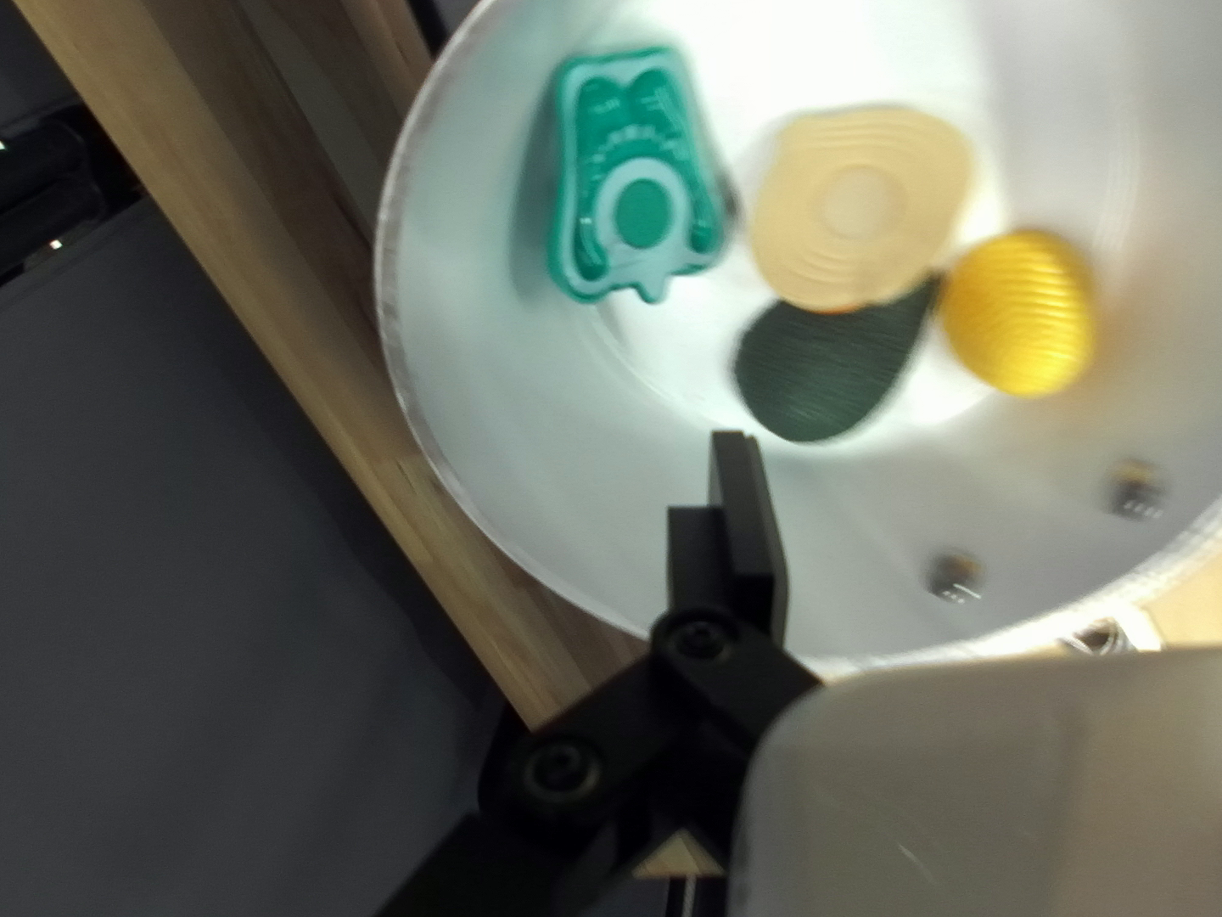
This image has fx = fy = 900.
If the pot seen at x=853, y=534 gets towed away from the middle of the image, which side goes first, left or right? right
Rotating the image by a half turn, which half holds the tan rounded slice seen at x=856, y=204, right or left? left
